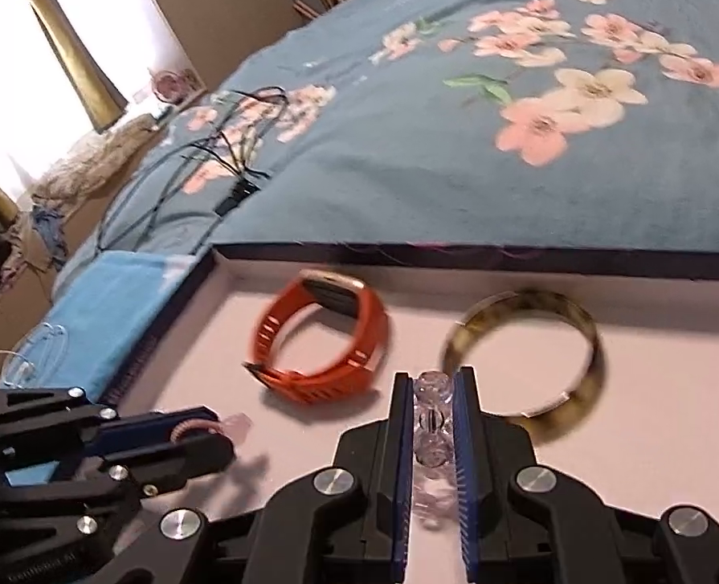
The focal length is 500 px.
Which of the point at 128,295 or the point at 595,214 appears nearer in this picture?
the point at 595,214

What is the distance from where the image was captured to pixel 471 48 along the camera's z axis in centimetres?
50.2

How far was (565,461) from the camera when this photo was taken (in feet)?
0.475

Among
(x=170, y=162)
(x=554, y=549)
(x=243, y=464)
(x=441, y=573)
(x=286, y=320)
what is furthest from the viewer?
(x=170, y=162)

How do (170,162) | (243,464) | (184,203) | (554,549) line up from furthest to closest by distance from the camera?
(170,162) > (184,203) > (243,464) > (554,549)

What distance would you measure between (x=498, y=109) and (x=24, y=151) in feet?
7.952

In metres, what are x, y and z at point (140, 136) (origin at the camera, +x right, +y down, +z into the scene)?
(-1.038, -0.696, 2.064)

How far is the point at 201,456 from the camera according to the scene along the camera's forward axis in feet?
0.594

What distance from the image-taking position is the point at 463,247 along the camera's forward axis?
197 millimetres

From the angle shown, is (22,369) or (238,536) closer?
(238,536)

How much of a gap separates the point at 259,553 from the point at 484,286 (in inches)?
6.11

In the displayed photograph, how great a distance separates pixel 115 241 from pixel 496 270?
31.98 inches

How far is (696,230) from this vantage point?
266mm

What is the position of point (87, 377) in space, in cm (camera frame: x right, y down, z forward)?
(-20.2, 6.4, 32.2)

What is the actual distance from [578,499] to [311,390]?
0.143 meters

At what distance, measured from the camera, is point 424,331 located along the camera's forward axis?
0.212 metres

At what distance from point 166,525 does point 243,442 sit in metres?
0.150

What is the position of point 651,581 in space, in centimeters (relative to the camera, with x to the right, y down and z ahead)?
(4.4, 4.8, 5.9)

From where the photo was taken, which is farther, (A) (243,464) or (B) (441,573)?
(A) (243,464)

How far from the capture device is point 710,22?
45.4 cm

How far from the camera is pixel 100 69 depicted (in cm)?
205.6

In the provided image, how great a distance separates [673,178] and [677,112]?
8.8 cm

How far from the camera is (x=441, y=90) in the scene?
460 mm
